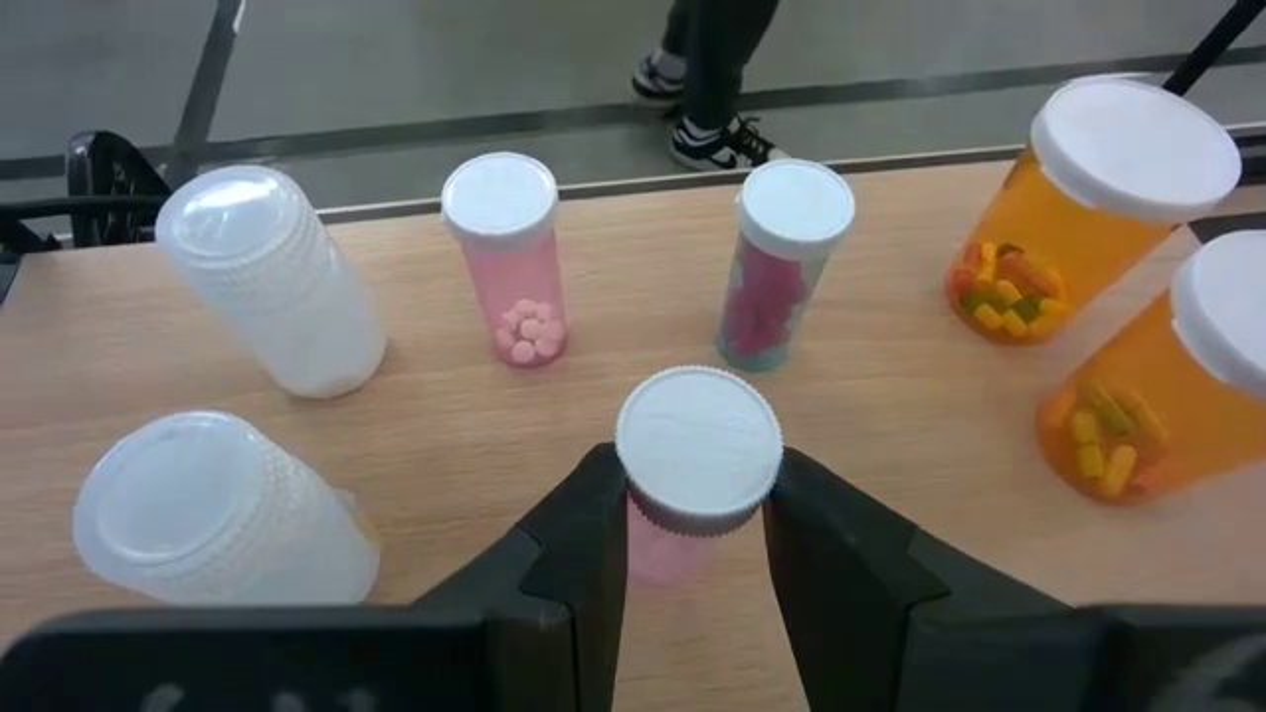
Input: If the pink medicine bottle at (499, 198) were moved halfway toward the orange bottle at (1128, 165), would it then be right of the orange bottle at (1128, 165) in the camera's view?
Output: no
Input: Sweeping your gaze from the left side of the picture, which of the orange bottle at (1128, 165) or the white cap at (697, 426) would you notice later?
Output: the orange bottle
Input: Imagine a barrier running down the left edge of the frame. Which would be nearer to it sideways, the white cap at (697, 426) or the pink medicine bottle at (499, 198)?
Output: the pink medicine bottle
